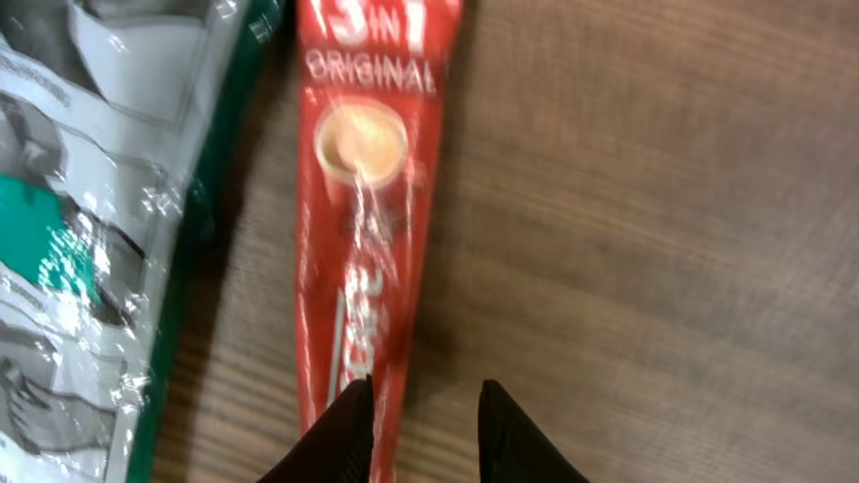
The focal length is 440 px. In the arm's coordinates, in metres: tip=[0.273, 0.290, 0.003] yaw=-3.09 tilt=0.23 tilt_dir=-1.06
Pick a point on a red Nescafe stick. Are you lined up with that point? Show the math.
Red Nescafe stick: pixel (377, 42)
Where the gripper would land: (430, 367)
Error right in the picture ≈ -0.009 m
Error up in the picture ≈ 0.075 m
Picture right, in the arm's axes = (cos(yaw), sin(yaw)) = (cos(-3.09), sin(-3.09)) = (-0.999, -0.052)
Picture up, in the arm's axes = (-sin(yaw), cos(yaw)) = (0.052, -0.999)
Move = error right * picture right + error up * picture up = -0.009 * (-0.999, -0.052) + 0.075 * (0.052, -0.999) = (0.013, -0.074) m
New position = tip + move = (0.273, 0.290) + (0.013, -0.074) = (0.286, 0.216) m
Length of the move = sqrt(0.013^2 + (-0.074)^2) = 0.075 m
Lined up (within 0.02 m)? 0.075 >= 0.02, so no
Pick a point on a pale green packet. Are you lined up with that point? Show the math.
Pale green packet: pixel (129, 73)
Where the gripper would land: (430, 367)
Error right in the picture ≈ -0.058 m
Error up in the picture ≈ 0.068 m
Picture right, in the arm's axes = (cos(yaw), sin(yaw)) = (cos(-3.09), sin(-3.09)) = (-0.999, -0.052)
Picture up, in the arm's axes = (-sin(yaw), cos(yaw)) = (0.052, -0.999)
Move = error right * picture right + error up * picture up = -0.058 * (-0.999, -0.052) + 0.068 * (0.052, -0.999) = (0.061, -0.065) m
New position = tip + move = (0.273, 0.290) + (0.061, -0.065) = (0.334, 0.225) m
Length of the move = sqrt(0.061^2 + (-0.065)^2) = 0.089 m
Lined up (within 0.02 m)? 0.089 >= 0.02, so no
